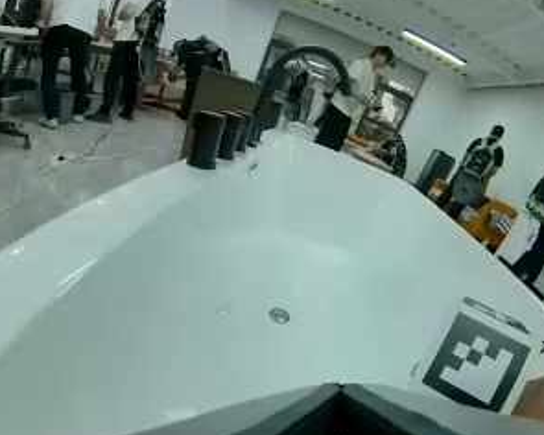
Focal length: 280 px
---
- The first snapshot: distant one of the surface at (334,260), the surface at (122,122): surface at (122,122)
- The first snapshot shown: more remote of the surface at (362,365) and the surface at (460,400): surface at (362,365)
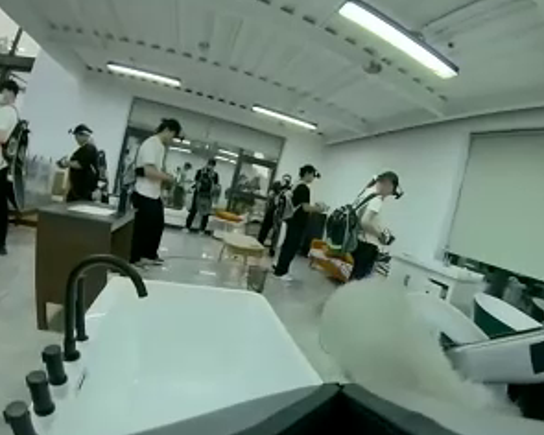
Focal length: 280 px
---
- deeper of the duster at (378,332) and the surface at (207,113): surface at (207,113)
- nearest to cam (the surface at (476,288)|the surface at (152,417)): surface at (152,417)
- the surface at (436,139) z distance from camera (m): 3.50
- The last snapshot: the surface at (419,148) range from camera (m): 3.79
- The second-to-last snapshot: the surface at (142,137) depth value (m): 2.70
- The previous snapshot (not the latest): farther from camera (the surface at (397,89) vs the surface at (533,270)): surface at (397,89)
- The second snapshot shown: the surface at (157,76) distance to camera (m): 4.20
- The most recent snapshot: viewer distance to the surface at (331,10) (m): 2.25
